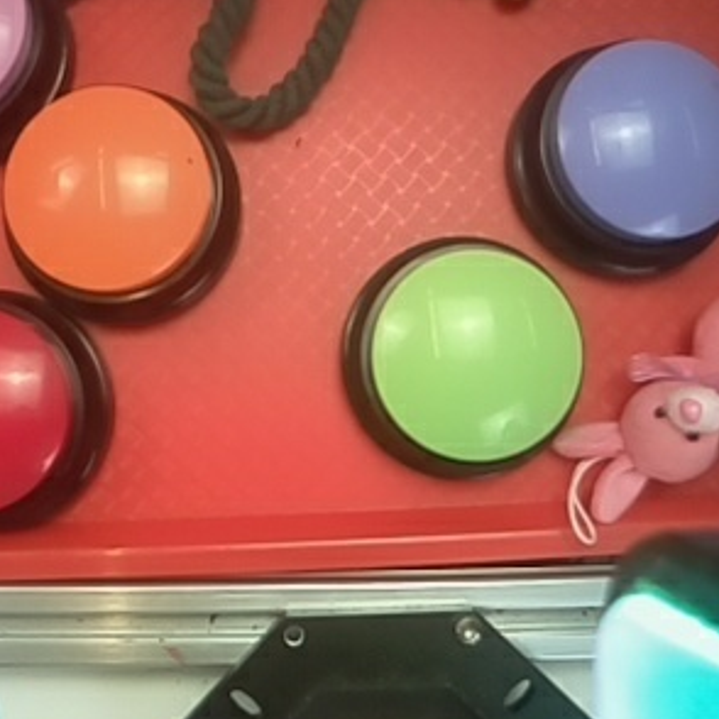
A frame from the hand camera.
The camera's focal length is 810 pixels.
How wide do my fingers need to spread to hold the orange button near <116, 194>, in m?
Close to 0.08 meters.
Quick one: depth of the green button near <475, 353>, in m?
About 0.27 meters.
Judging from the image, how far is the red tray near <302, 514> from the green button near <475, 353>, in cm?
Best guess: 9 centimeters.
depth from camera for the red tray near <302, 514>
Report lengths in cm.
Around 29 centimeters.
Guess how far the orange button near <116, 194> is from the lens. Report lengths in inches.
Roughly 11 inches from the viewpoint.
